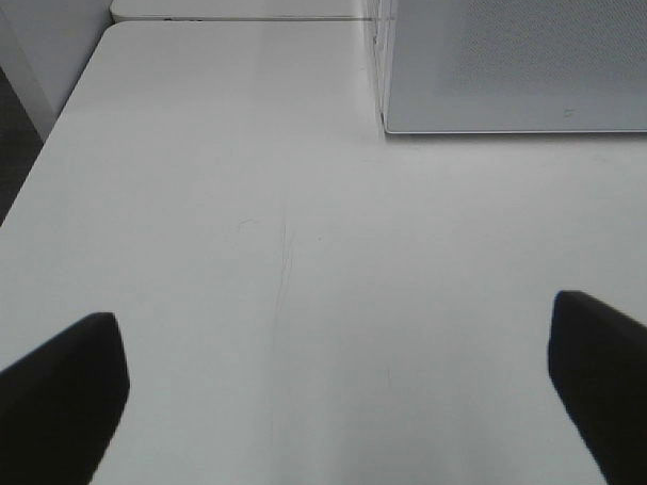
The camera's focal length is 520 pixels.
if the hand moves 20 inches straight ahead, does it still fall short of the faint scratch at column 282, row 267 no
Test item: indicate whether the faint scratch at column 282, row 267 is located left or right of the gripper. left
